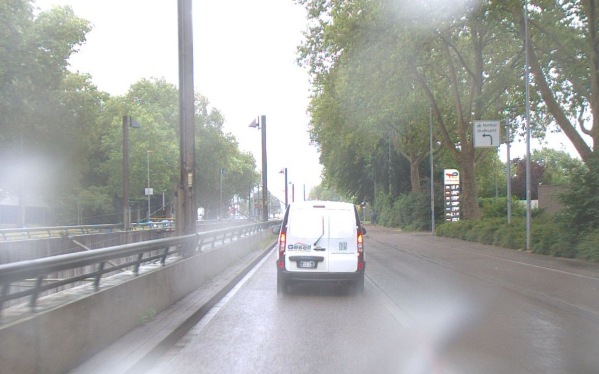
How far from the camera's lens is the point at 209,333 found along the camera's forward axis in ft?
34.2

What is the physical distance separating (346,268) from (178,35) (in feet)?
17.7

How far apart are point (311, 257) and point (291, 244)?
17.4 inches

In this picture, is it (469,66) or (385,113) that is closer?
(469,66)

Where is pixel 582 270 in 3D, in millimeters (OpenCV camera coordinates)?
(6981, 1973, 19621)

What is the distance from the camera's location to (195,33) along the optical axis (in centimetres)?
1582

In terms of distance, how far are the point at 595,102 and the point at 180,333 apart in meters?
29.2

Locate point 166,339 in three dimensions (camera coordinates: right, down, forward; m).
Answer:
(-1.49, 1.63, 9.03)

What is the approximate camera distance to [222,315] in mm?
12382

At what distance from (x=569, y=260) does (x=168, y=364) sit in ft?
59.2

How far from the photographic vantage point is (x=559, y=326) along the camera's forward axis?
37.7 feet

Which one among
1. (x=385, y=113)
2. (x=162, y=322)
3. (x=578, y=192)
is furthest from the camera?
(x=385, y=113)

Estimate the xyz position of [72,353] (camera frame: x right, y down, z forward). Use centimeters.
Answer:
(-197, 138, 701)

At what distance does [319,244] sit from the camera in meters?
15.0

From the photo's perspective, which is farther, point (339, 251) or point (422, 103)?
point (422, 103)

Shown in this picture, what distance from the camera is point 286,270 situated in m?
15.0

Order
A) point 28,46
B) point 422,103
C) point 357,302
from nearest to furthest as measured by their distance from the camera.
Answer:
point 357,302
point 28,46
point 422,103

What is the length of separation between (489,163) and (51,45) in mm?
41218

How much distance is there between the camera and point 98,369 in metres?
7.19

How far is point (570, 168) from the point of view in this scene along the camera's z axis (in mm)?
26660

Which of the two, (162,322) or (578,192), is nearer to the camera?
(162,322)

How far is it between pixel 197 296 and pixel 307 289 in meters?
2.18

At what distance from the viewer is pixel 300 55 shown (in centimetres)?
5006
